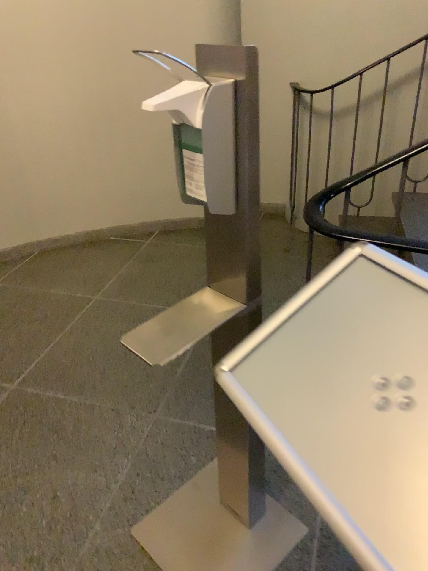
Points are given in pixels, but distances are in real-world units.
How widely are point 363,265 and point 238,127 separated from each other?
34cm

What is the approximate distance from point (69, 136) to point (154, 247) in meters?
0.87

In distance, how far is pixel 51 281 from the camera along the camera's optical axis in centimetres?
284

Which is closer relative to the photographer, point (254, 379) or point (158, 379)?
point (254, 379)

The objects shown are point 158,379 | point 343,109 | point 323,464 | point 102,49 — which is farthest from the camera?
point 343,109

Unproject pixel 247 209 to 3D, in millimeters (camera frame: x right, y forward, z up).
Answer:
(67, 921, 136)

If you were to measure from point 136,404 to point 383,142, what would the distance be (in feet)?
7.58

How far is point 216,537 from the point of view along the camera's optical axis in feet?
4.74

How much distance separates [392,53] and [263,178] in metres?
1.17

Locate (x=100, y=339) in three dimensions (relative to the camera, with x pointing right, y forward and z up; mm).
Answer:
(-557, 2338, -295)

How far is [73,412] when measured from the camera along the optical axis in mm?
1917

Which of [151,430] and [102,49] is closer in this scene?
[151,430]

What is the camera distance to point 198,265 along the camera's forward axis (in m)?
2.95

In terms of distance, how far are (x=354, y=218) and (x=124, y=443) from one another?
7.06 feet

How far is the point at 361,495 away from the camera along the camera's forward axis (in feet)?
1.74

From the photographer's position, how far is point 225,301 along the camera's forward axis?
3.51 feet

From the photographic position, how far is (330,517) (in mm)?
531

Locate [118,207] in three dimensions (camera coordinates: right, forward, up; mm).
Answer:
(-658, 3279, 498)

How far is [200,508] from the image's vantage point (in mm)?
1529

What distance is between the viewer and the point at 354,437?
571 millimetres

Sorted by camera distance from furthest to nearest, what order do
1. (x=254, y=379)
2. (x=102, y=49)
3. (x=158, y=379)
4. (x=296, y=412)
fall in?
(x=102, y=49)
(x=158, y=379)
(x=254, y=379)
(x=296, y=412)

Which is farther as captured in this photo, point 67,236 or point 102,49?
point 67,236

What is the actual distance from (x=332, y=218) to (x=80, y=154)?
172 centimetres
